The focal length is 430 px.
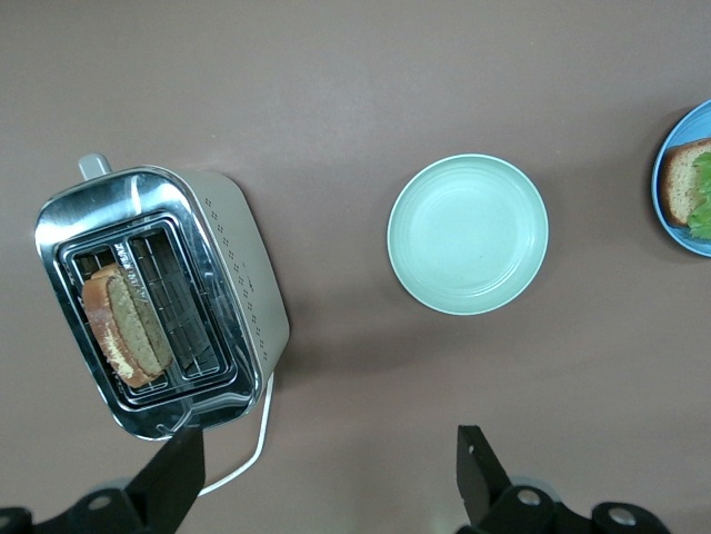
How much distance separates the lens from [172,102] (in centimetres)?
52.4

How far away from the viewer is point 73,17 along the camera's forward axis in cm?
50.5

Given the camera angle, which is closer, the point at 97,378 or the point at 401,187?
the point at 97,378

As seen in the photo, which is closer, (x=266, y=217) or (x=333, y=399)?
(x=266, y=217)

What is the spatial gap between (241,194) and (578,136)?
0.421 meters

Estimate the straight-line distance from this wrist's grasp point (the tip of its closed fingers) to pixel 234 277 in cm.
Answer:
26.6

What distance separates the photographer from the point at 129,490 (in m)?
0.115

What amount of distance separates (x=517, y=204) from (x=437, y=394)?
27.7 centimetres

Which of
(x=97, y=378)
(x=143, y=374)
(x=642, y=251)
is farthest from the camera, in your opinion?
(x=642, y=251)

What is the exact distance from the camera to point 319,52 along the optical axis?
0.512 m

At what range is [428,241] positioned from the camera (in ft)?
1.810

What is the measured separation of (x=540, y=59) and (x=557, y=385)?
0.424m

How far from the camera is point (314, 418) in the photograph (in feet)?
1.986

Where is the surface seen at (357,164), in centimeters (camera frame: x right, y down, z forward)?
(-0.3, -13.4, 53.7)

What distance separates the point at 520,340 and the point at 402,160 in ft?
0.943

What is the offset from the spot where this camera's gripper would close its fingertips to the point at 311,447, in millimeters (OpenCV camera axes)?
(-58, 189, 450)

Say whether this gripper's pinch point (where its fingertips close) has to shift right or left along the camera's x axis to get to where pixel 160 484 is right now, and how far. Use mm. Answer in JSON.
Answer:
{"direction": "left", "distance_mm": 45}

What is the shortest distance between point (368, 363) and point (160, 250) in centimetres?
30.8

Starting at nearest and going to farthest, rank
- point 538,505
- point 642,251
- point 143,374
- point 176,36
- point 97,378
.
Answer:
1. point 538,505
2. point 143,374
3. point 97,378
4. point 176,36
5. point 642,251

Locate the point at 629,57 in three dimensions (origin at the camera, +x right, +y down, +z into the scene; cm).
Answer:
(32.5, -25.7, 51.3)

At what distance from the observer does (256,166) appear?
21.18 inches

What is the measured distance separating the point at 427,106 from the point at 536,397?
41.8 cm

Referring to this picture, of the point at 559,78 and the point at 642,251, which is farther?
the point at 642,251

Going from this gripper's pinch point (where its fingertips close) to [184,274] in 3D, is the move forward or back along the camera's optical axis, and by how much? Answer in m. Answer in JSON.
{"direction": "forward", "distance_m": 0.215}

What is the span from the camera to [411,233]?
548 mm

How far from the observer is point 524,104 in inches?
20.59

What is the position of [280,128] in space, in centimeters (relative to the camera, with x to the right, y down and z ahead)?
(-9.7, -17.6, 52.9)
